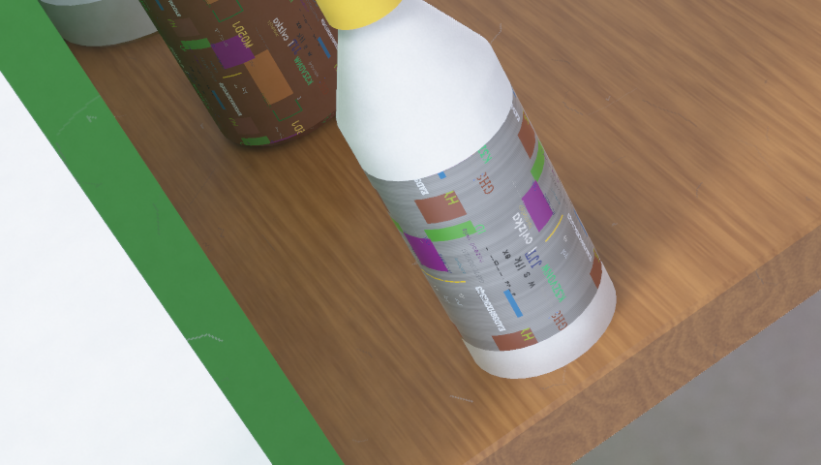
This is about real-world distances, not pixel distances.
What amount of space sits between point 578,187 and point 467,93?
14.9 centimetres

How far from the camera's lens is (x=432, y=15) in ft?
2.380

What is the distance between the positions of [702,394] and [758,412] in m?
0.053

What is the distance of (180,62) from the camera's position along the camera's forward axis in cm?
95.8

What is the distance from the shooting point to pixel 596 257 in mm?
793

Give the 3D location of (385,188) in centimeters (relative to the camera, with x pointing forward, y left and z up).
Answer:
(74.5, 0.8, 1.5)

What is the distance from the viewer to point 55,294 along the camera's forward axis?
2094 mm

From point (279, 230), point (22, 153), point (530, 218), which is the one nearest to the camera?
point (530, 218)

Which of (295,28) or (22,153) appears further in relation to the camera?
(22,153)

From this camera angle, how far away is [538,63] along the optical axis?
3.071 feet

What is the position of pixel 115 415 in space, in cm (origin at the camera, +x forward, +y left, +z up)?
(191.3, 25.9, -16.1)

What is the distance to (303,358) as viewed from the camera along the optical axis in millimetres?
855

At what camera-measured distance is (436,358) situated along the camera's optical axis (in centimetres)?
82.1

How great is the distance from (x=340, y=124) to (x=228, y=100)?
22.2 cm

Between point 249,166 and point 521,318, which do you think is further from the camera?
point 249,166

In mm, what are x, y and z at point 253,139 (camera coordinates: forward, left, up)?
(970, 70, 42)

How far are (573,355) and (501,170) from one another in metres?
0.085

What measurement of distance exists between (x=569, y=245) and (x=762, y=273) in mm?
74

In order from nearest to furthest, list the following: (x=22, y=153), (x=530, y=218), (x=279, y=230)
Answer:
(x=530, y=218), (x=279, y=230), (x=22, y=153)

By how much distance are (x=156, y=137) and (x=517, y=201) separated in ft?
1.054

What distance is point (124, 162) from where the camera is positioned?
65.1 cm

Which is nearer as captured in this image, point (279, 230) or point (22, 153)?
point (279, 230)

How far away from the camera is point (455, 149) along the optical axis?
72.7 cm
